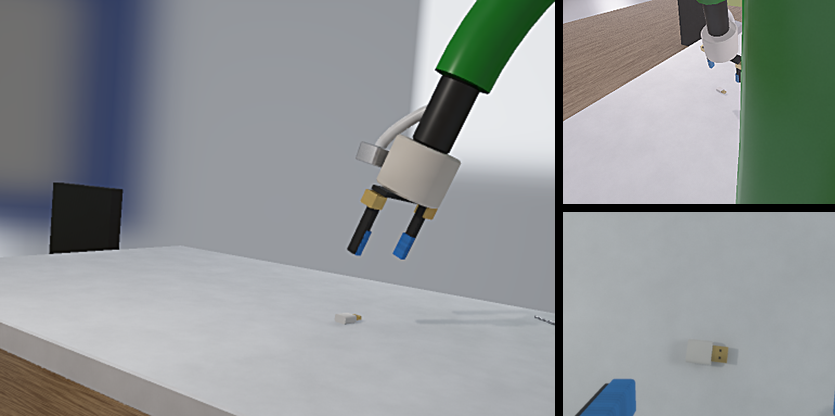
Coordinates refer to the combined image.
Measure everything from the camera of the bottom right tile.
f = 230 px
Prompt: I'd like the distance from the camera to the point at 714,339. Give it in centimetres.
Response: 18.7

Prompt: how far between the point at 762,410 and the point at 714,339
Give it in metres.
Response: 0.063

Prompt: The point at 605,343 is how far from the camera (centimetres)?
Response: 19.9

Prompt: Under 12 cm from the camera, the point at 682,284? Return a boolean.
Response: false

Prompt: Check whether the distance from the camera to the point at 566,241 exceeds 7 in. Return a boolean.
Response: true

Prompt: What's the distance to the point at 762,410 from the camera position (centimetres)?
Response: 17.3

